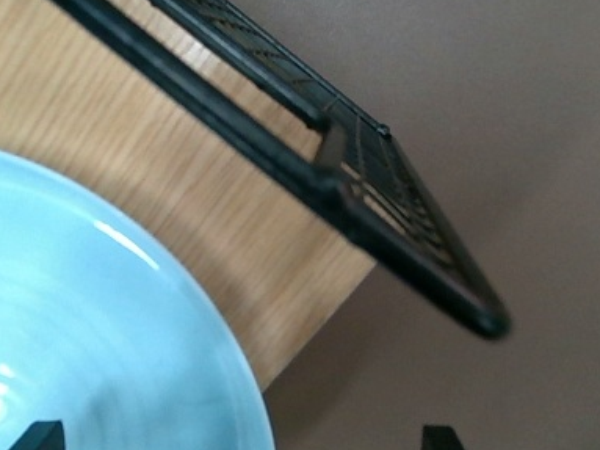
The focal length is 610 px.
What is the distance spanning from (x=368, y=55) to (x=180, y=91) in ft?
0.83

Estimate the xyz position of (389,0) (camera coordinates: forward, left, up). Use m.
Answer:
(0.299, -0.044, 0.111)

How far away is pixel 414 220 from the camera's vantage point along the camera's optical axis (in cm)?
9.4

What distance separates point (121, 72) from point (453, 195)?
0.21 m

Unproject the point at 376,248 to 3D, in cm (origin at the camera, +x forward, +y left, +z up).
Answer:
(7.1, -0.9, -0.3)

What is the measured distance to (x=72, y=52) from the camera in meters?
0.16

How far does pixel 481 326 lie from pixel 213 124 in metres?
0.04

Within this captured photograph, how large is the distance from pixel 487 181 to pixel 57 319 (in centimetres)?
22.5

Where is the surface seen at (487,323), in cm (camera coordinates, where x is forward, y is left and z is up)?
(7.4, -2.3, -1.2)

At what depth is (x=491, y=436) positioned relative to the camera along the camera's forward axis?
0.35m

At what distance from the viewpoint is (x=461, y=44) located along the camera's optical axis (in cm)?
30.1

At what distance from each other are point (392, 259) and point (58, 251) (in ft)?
0.41

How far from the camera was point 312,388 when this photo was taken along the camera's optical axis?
352 millimetres

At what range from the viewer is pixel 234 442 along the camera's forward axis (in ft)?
0.57

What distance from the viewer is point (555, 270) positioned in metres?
0.32

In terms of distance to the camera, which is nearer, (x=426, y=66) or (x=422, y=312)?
(x=426, y=66)

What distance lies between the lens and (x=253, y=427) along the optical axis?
6.56 inches

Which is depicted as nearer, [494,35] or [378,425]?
[494,35]

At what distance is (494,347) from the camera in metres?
0.34

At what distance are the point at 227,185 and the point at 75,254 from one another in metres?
0.05

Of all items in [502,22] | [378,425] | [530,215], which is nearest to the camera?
[502,22]

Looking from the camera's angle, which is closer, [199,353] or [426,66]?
[199,353]

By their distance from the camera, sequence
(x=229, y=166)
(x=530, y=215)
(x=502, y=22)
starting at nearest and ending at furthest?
(x=229, y=166) → (x=502, y=22) → (x=530, y=215)
